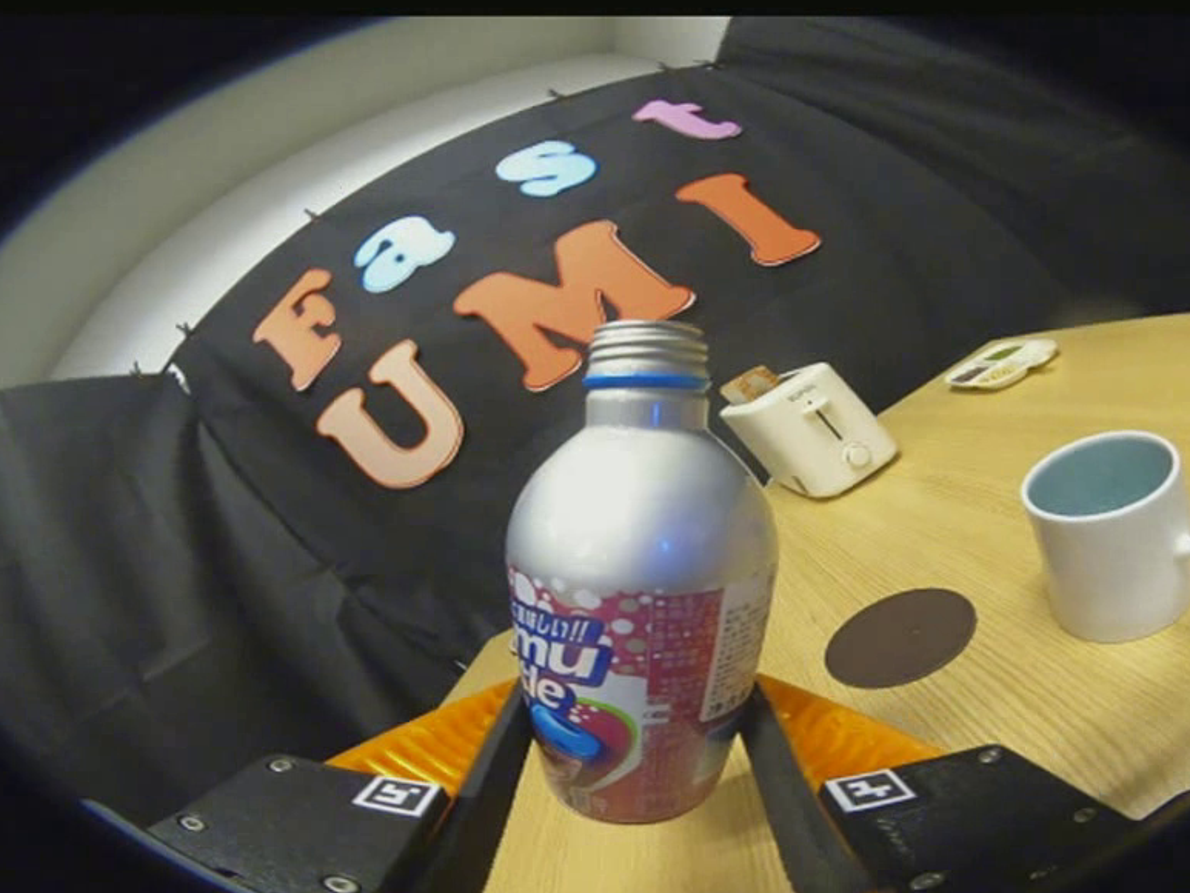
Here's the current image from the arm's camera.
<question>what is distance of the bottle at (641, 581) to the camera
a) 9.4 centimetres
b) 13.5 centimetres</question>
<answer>a</answer>
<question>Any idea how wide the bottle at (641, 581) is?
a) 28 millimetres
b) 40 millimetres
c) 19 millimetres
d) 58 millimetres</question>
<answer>d</answer>
